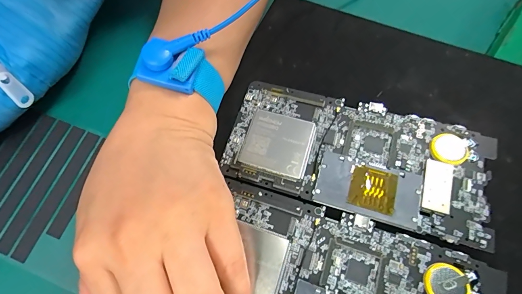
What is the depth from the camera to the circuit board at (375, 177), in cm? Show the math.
Edges: (232, 128), (489, 203)
Actual size across the line of sight ~ 16.6 cm
Apparent size = sqrt((489 - 232)**2 + (203 - 128)**2) = 268 px
Focal length ~ 300 px
Distance from the camera = focal length * actual size / apparent size = 300 * 16.6 / 268 = 18.6 cm
